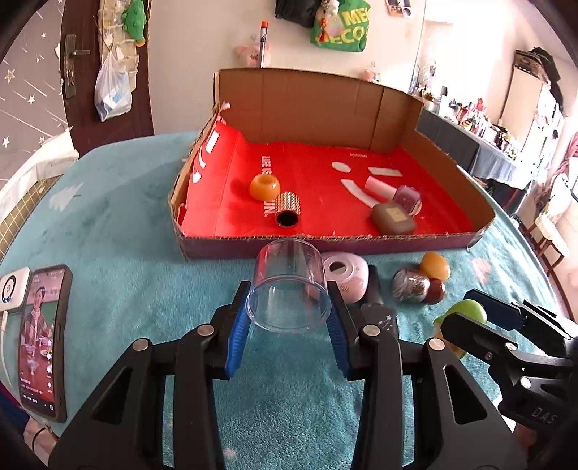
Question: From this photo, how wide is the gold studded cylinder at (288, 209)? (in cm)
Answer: About 2.4 centimeters, judging by the image.

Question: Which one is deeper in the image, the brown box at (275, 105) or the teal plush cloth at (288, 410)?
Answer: Looks like the brown box.

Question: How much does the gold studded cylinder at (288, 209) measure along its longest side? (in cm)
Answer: Approximately 3.8 centimeters.

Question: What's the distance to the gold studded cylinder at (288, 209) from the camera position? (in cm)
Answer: Approximately 21.5 centimeters.

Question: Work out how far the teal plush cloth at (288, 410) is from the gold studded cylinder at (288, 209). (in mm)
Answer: approx 173 millimeters

